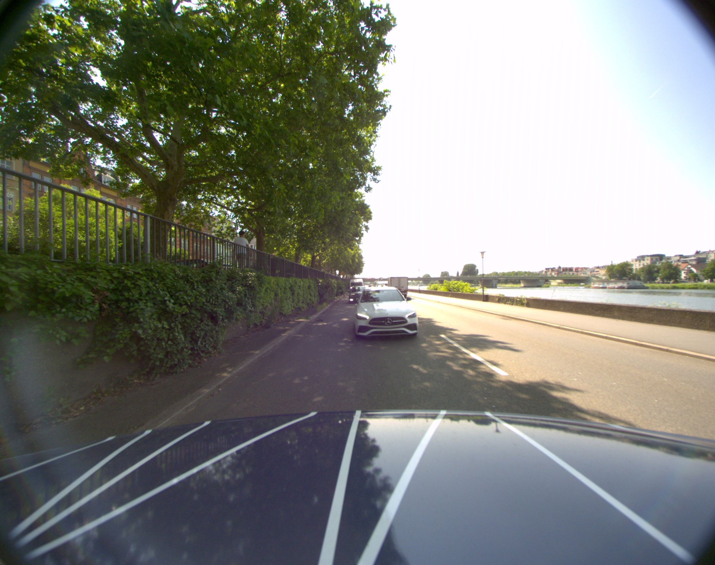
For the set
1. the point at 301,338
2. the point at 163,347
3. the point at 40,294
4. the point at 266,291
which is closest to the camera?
the point at 40,294

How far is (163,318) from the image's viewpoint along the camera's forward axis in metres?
3.70

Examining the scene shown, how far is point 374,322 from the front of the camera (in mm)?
7223

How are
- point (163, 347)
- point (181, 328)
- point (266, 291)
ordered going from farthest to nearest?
point (266, 291) → point (181, 328) → point (163, 347)

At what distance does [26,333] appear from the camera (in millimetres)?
2454

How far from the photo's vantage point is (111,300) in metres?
3.33

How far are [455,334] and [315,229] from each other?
55.7 ft

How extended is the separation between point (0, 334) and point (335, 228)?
16717mm

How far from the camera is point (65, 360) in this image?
2894mm

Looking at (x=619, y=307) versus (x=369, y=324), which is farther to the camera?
(x=619, y=307)

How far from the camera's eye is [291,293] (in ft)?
41.3

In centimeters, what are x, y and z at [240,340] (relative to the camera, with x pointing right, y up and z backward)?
(-341, -159, -722)

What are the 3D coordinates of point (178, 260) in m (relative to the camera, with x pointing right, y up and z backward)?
(-3.63, 0.50, -5.04)

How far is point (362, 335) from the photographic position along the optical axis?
7289mm

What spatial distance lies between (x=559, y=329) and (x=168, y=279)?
1134 centimetres

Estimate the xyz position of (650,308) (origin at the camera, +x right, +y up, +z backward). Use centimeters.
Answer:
(1069, -86, -920)

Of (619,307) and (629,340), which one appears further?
(619,307)

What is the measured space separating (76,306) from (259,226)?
15859 mm

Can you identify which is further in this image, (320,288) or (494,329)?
(320,288)

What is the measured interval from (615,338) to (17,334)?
11.8m

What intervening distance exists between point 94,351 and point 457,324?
401 inches

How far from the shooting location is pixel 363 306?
27.5 ft

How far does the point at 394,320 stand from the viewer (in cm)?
708
